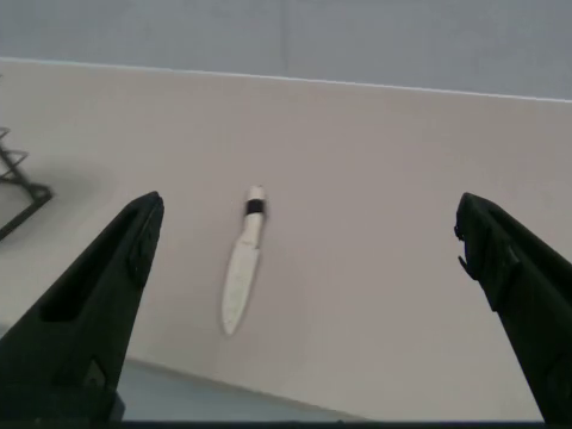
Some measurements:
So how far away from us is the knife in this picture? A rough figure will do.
The camera sees the knife at a depth of 41 centimetres.
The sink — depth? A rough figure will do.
I can't find the sink in this picture.
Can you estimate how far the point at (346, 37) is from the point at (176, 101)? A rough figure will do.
In the real scene, the point at (176, 101) and the point at (346, 37) are separated by 30 centimetres, point to point.
